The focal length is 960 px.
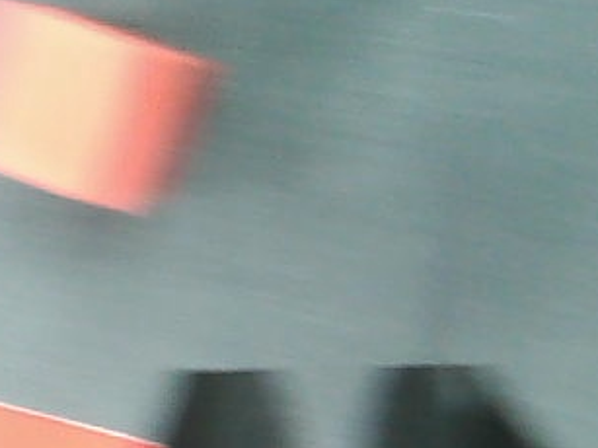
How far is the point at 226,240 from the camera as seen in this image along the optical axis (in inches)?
9.09

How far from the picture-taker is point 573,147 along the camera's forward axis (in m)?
0.219

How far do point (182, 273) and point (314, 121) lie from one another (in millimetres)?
49

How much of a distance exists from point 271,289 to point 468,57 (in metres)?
0.071

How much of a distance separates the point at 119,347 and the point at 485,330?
0.088 metres

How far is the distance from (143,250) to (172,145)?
2.6cm

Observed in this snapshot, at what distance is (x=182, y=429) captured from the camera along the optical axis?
0.102m

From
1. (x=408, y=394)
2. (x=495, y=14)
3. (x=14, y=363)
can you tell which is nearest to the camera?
(x=408, y=394)

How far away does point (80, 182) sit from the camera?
195mm

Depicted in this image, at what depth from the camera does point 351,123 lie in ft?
0.735

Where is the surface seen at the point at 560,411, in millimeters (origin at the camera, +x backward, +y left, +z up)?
(-227, -61, -44)

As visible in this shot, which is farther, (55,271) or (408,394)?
(55,271)

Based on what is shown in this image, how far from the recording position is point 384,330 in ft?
0.751

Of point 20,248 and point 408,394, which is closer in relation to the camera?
point 408,394

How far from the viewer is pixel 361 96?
8.78 inches

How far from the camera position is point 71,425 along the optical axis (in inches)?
9.40

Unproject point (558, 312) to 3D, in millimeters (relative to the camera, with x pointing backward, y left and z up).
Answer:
(-224, -60, -20)

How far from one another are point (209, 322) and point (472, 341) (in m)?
0.063

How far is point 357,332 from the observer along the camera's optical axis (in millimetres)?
230

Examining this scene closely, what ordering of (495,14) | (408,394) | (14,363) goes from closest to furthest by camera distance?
(408,394), (495,14), (14,363)

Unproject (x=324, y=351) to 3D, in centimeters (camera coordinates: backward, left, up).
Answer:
(-23.1, -0.6, -3.0)

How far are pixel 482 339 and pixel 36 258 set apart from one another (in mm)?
109
